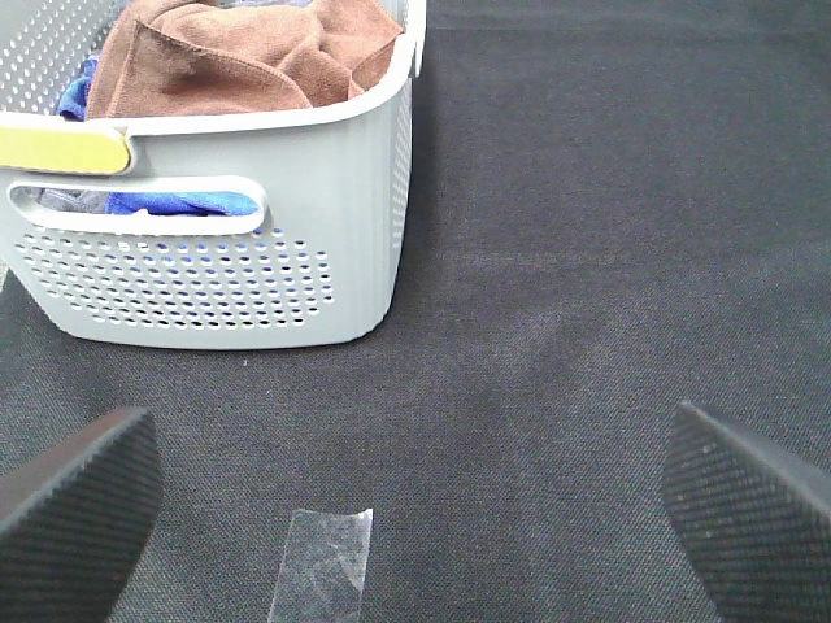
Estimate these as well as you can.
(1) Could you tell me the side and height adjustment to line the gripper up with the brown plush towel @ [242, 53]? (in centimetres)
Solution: Left by 12.0 cm / up by 6.2 cm.
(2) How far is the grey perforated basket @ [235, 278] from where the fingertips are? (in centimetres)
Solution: Around 26.1 cm.
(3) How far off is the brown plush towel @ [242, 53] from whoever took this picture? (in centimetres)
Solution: Around 47.6 cm.
